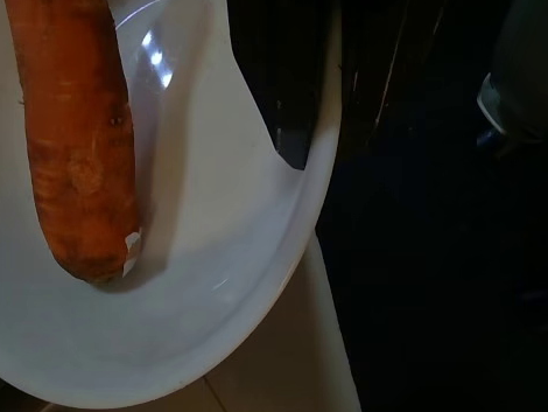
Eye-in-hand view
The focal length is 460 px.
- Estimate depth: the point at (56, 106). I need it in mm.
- The depth is 121 mm.
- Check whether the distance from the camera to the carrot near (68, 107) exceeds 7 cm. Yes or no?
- Yes
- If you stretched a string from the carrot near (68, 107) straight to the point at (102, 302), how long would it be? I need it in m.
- Straight line: 0.057 m.
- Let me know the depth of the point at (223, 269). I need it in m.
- Approximately 0.123 m.
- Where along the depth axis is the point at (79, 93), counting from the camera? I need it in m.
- The point at (79, 93) sits about 0.120 m away.
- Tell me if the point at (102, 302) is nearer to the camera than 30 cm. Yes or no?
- Yes
